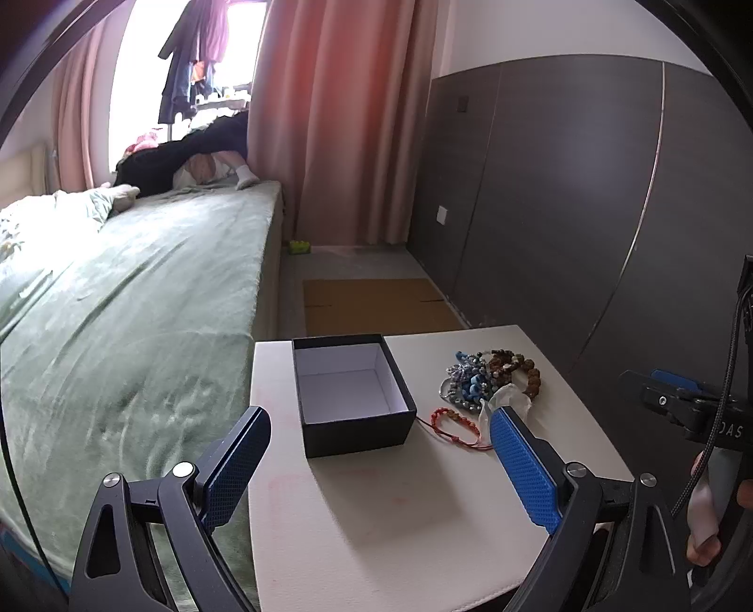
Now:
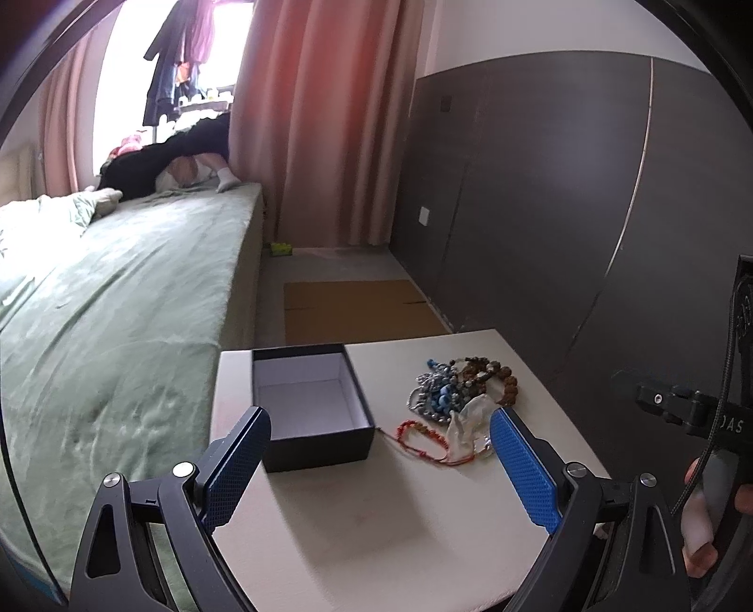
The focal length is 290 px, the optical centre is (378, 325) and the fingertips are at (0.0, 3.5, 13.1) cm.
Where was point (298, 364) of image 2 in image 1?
[336, 354]
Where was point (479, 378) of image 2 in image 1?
[506, 369]
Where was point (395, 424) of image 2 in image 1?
[429, 411]
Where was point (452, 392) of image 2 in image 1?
[481, 382]
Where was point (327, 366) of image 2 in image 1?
[365, 355]
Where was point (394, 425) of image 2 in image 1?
[428, 412]
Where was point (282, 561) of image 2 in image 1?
[324, 544]
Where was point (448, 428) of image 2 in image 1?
[479, 416]
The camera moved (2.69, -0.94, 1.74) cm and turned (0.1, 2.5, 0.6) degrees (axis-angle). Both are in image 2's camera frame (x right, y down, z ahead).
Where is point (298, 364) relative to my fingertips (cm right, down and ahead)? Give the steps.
Match in image 1: (336, 354)
Lens distortion: too large to triangulate
Estimated depth ~ 31.2 cm
Right of the camera ~ -8.9 cm
Down from the camera ~ 4.3 cm
From the fingertips = (right, down, depth) - fingertips = (-8.9, 4.3, 31.2) - (0.0, 3.5, 13.1) = (-8.9, 0.8, 18.1) cm
Between the fingers? no
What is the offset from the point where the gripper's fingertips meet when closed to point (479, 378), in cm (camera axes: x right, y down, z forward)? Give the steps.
Match in image 1: (506, 369)
Lens distortion: too large to triangulate
Estimated depth ~ 34.3 cm
Right of the camera ~ 12.7 cm
Down from the camera ~ 6.6 cm
From the fingertips = (right, down, depth) - fingertips = (12.7, 6.6, 34.3) - (0.0, 3.5, 13.1) = (12.7, 3.1, 21.2) cm
Between the fingers? no
